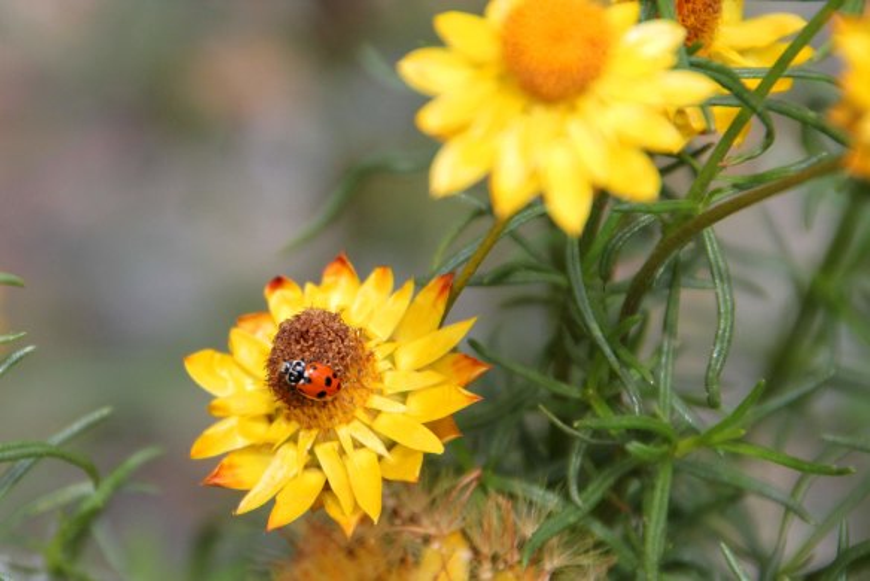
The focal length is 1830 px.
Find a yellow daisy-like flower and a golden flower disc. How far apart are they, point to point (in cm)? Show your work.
Yellow daisy-like flower: pixel (337, 392), depth ≈ 15.4 cm
Golden flower disc: pixel (328, 352), depth ≈ 15.4 cm
Offset across the image ≈ 0.3 cm
Depth offset = 15.4 − 15.4 = 0.0 cm
Distance = √(offset across the image² + depth offset²) = √(0.3² + 0.0²) = 0.3 cm
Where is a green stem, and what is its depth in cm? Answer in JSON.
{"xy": [708, 222], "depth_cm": 14.4}
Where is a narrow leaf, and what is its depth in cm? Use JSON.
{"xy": [721, 316], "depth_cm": 15.7}
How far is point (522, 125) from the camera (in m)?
0.139
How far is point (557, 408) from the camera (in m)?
0.173
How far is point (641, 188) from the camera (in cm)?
13.3
